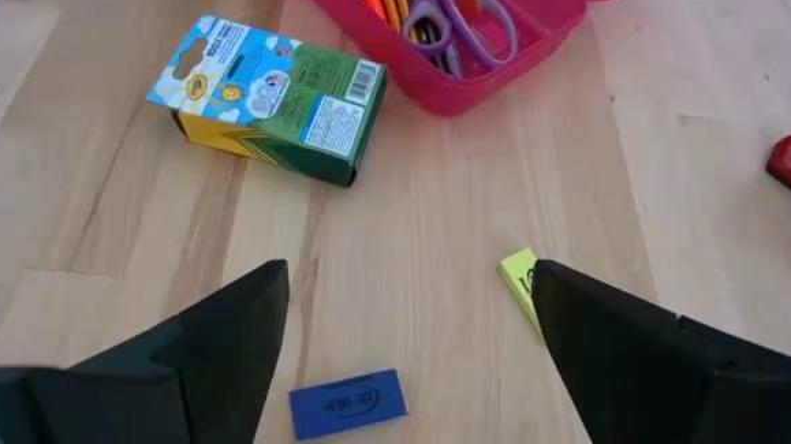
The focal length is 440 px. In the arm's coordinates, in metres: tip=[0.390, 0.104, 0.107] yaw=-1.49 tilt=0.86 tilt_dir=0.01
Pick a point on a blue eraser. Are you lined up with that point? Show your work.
Blue eraser: at (347, 400)
Going straight down, the gripper lands at: (368, 354)
Error right in the image ≈ -0.010 m
Error up in the image ≈ -0.021 m
Image right, in the arm's axes = (cos(yaw), sin(yaw)) = (cos(-1.49), sin(-1.49)) = (0.081, -0.997)
Image up, in the arm's axes = (-sin(yaw), cos(yaw)) = (0.997, 0.081)
Move = error right × image right + error up × image up = -0.010 × (0.081, -0.997) + (-0.021) × (0.997, 0.081) = (-0.022, 0.008) m
Target = tip + move = (0.390, 0.104) + (-0.022, 0.008) = (0.368, 0.112) m
Distance to move = √((-0.022)² + 0.008²) = 0.023 m
Lined up (within 0.02 m)? 0.023 ≥ 0.02, so no
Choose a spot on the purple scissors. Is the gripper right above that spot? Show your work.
Purple scissors: at (454, 21)
Going straight down, the gripper lands at: (368, 354)
Error right in the image ≈ 0.056 m
Error up in the image ≈ 0.209 m
Image right, in the arm's axes = (cos(yaw), sin(yaw)) = (cos(-1.49), sin(-1.49)) = (0.081, -0.997)
Image up, in the arm's axes = (-sin(yaw), cos(yaw)) = (0.997, 0.081)
Move = error right × image right + error up × image up = 0.056 × (0.081, -0.997) + 0.209 × (0.997, 0.081) = (0.213, -0.039) m
Target = tip + move = (0.390, 0.104) + (0.213, -0.039) = (0.603, 0.065) m
Distance to move = √(0.213² + (-0.039)²) = 0.217 m
Lined up (within 0.02 m)? 0.217 ≥ 0.02, so no
